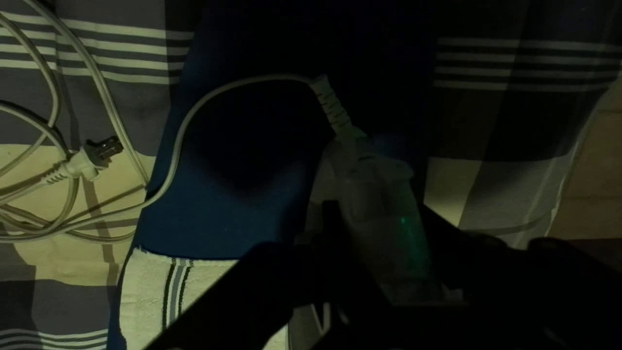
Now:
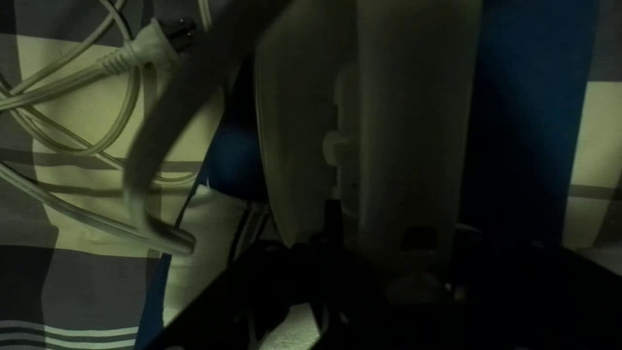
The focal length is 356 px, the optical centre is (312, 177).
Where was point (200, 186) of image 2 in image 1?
[135, 249]
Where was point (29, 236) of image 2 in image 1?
[14, 275]
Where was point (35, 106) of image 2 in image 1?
out of view
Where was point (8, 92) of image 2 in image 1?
out of view
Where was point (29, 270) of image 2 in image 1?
[19, 297]
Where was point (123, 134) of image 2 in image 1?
[72, 210]
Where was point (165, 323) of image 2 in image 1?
[124, 336]
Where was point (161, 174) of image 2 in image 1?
[107, 232]
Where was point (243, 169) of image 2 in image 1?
[166, 238]
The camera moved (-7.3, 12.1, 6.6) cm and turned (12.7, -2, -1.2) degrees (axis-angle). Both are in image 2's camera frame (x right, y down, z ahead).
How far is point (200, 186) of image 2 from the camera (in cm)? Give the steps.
In image 1: (135, 249)
Lens distortion: small
Corrected for the turn = (135, 249) rotated by (-12.7, 2, 1.2) degrees = (136, 330)
Disparity in y = 330 - 186 = 144 px
Pixels from centre = 330 - 177 = 153 px
Depth = (focal length * move down - pixels from centre * move ahead) / disparity = (356 * 12.1 - 153 * 6.6) / 144 = (4307.6 - 1009.8) / 144 = 3297.8 / 144 = 22.9 cm
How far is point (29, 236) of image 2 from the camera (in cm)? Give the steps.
In image 1: (14, 275)
Lens distortion: small
Corrected for the turn = (14, 275) rotated by (-12.7, 2, 1.2) degrees = (7, 356)
Disparity in y = 356 - 236 = 120 px
Pixels from centre = 356 - 177 = 179 px
Depth = (focal length * move down - pixels from centre * move ahead) / disparity = (356 * 12.1 - 179 * 6.6) / 120 = (4307.6 - 1181.4) / 120 = 3126.2 / 120 = 26.1 cm
